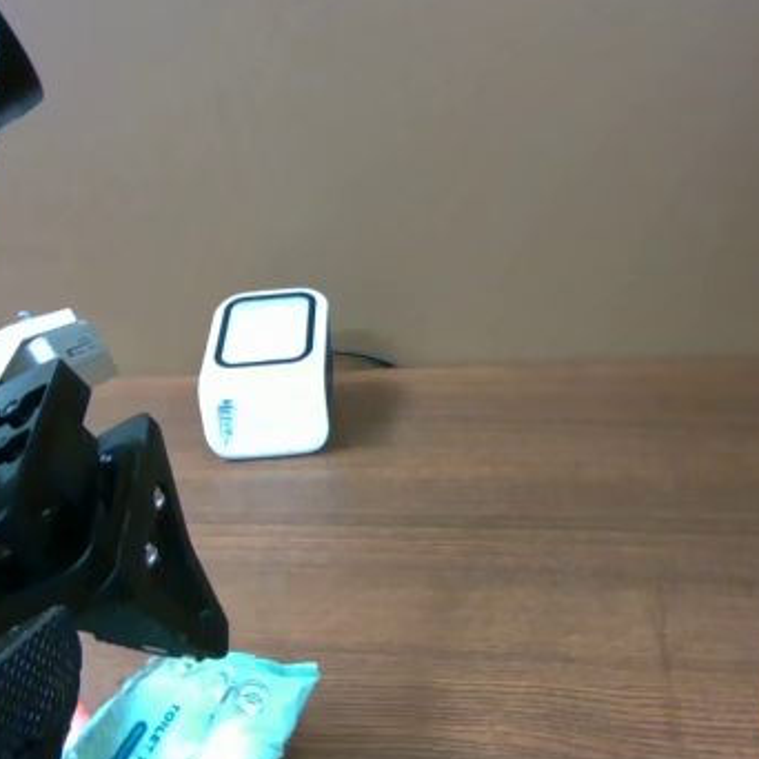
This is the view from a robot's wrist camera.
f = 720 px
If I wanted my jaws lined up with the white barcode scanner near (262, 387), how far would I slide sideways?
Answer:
4.6 in to the left.
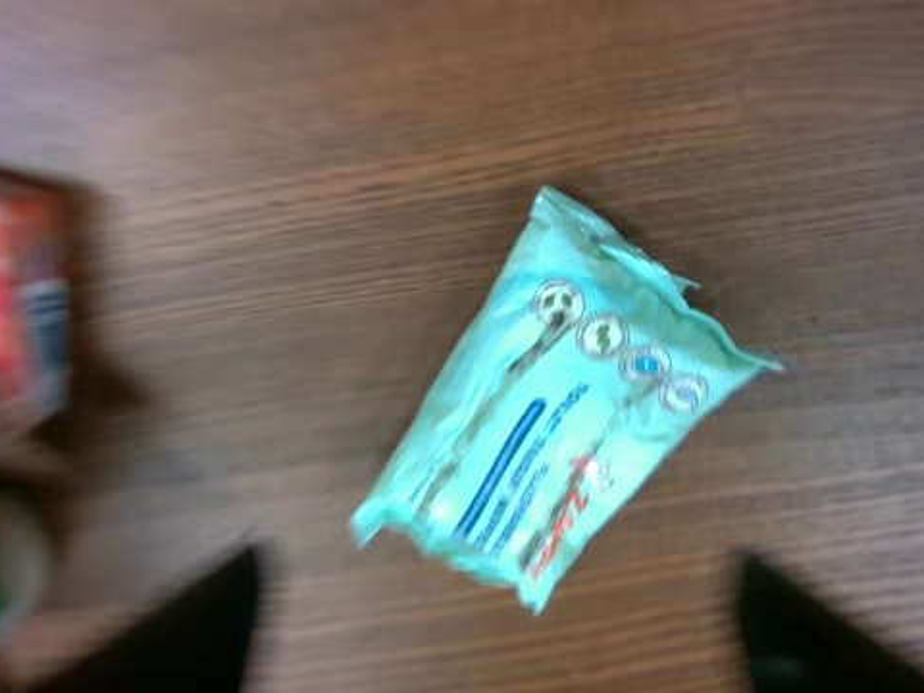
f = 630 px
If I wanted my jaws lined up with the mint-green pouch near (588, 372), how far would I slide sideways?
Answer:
0.9 in to the right.
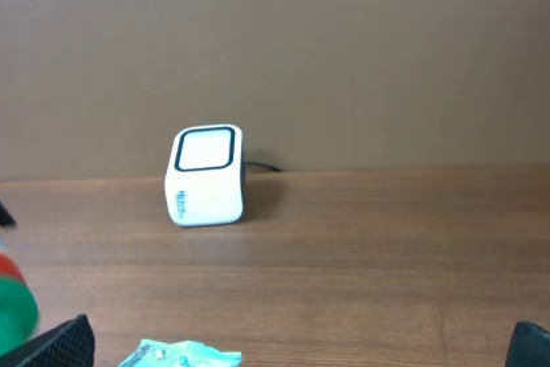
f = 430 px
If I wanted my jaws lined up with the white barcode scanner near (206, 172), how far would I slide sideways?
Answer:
4.5 in to the left.
